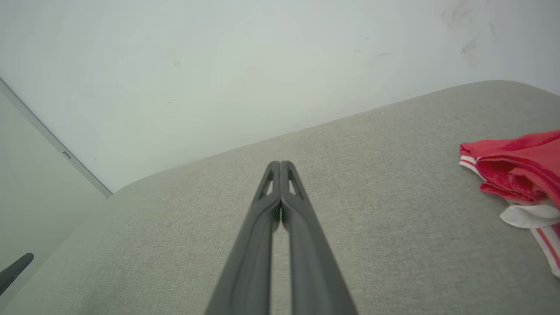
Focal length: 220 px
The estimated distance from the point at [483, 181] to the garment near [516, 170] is 57 mm.
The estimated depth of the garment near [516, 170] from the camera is 173 mm.
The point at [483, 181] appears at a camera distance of 225 mm.
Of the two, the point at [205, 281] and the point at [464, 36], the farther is the point at [464, 36].
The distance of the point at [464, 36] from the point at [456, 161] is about 445 mm.
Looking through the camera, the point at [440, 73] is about 547 mm away.
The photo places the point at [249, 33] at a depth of 557 mm.
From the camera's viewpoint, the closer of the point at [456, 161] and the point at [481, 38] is the point at [456, 161].
